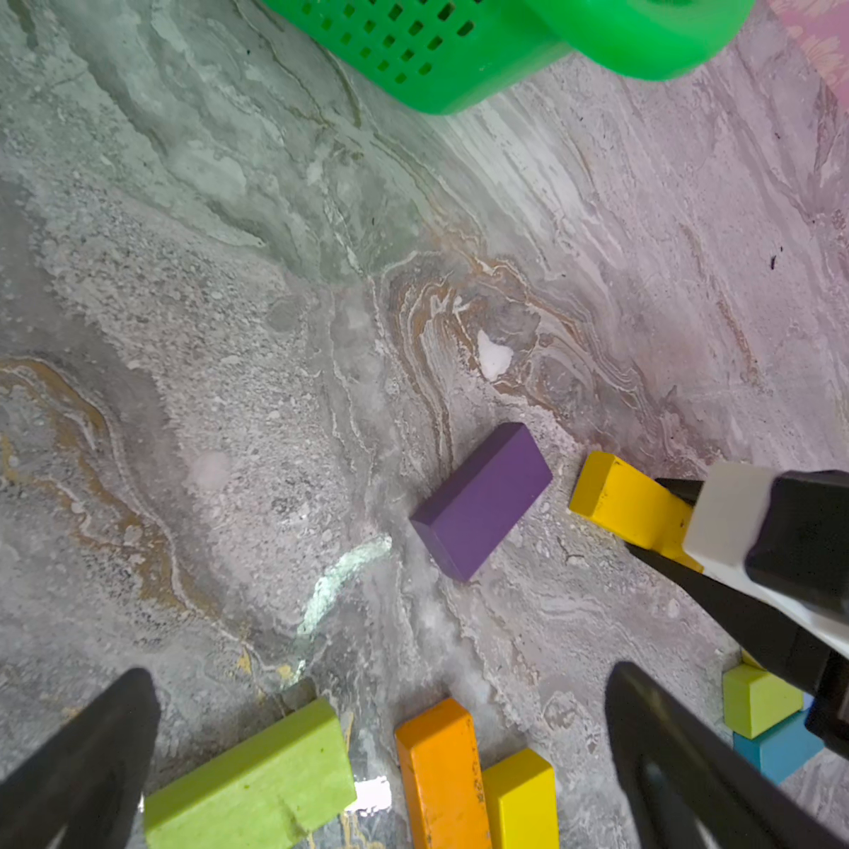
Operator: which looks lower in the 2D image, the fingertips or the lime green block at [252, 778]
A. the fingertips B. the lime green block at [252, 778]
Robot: B. the lime green block at [252, 778]
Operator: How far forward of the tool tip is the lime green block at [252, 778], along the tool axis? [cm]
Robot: 2.0 centimeters
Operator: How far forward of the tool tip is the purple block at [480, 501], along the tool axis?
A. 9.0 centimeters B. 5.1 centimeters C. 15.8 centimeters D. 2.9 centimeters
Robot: A. 9.0 centimeters
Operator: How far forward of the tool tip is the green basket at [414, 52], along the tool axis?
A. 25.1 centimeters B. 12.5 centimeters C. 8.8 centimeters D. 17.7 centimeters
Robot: B. 12.5 centimeters
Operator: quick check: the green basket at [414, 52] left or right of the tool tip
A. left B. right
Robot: B. right
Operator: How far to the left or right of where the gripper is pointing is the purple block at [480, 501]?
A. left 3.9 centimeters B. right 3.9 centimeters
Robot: B. right 3.9 centimeters
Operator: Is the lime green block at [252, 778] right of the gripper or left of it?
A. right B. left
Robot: B. left
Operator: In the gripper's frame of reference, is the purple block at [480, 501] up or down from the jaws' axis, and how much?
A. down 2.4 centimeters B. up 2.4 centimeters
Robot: A. down 2.4 centimeters
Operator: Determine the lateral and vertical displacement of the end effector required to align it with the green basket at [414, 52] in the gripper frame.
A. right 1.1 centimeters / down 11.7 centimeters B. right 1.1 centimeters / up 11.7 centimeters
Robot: B. right 1.1 centimeters / up 11.7 centimeters
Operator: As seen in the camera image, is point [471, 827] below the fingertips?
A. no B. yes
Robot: B. yes
